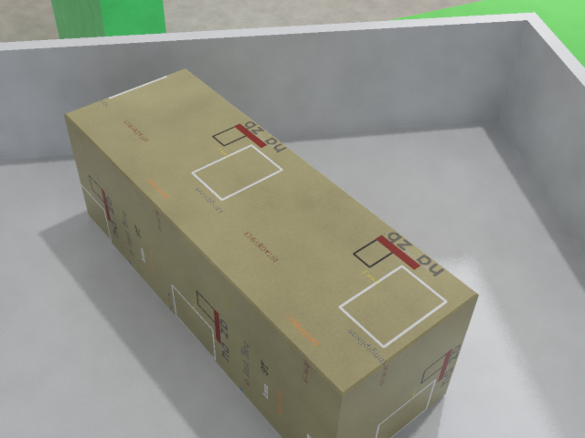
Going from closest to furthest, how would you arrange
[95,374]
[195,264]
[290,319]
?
1. [290,319]
2. [195,264]
3. [95,374]

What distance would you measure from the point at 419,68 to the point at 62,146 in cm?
21.8

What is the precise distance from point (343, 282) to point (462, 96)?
8.76 inches

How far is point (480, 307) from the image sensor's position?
33.4cm

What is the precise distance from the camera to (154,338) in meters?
0.32

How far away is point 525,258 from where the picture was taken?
359 millimetres

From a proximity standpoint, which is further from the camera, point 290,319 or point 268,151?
point 268,151

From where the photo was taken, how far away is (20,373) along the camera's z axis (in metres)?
0.30

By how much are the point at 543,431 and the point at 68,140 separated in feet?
0.98

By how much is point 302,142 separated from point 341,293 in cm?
19.3

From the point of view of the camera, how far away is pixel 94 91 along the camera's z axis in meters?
0.38

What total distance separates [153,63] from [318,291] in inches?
7.55

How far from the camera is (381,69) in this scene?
40.6cm

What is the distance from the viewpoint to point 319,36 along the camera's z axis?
38.4 cm

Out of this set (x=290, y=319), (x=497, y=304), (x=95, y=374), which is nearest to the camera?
(x=290, y=319)

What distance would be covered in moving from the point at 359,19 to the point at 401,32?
2.13 metres

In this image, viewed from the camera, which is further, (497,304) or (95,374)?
(497,304)

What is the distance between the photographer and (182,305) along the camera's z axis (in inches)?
12.17

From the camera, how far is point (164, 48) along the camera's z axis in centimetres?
37.3

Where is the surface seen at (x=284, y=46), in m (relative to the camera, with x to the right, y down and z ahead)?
(-0.004, -0.097, 0.385)

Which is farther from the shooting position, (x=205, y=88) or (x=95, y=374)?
(x=205, y=88)

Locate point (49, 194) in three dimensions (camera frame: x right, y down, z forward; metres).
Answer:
(-0.137, -0.014, 0.385)

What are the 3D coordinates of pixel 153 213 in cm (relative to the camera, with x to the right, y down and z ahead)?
(-5.8, -0.2, 28.6)
